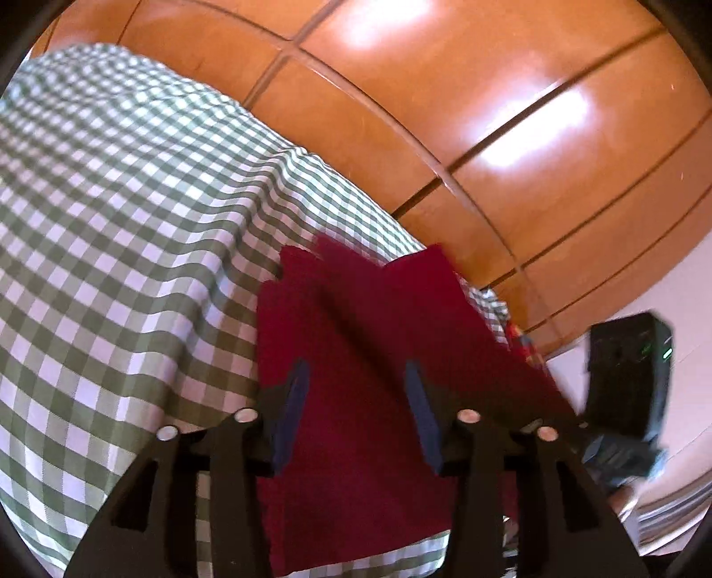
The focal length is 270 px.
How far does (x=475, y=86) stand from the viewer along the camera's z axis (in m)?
0.355

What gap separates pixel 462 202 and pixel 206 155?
1.702 feet

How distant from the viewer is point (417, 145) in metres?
0.465

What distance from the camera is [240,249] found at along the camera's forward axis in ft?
0.741

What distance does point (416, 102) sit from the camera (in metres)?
0.395

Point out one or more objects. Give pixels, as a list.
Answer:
- green-and-white checked bedsheet (111,222)
- dark red cloth (378,294)

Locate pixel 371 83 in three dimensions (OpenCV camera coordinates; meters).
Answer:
(0.028, -0.379, 0.371)

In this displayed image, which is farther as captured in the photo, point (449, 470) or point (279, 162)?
point (279, 162)

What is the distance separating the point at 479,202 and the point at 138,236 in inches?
24.63

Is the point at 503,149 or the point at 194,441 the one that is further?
the point at 503,149

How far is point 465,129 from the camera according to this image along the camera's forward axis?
1.402 feet

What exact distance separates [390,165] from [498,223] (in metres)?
0.309

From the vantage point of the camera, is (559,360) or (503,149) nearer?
(503,149)

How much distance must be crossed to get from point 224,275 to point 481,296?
0.672 meters

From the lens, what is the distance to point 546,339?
1.038 meters

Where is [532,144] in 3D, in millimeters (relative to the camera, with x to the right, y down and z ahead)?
(378, -331, 425)

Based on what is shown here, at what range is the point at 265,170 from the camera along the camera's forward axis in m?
0.297

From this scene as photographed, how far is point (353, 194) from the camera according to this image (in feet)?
1.444
